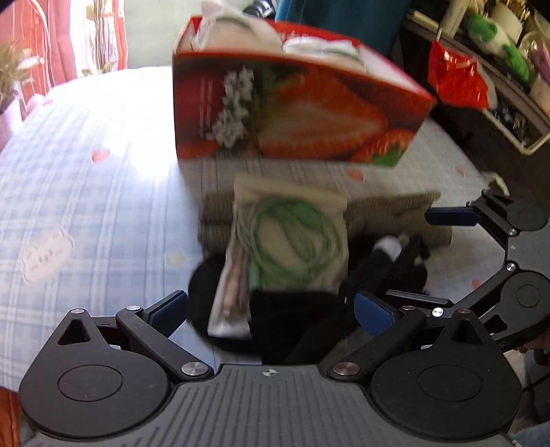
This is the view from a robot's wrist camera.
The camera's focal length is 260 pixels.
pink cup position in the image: not in the image
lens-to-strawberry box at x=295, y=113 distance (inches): 9.6
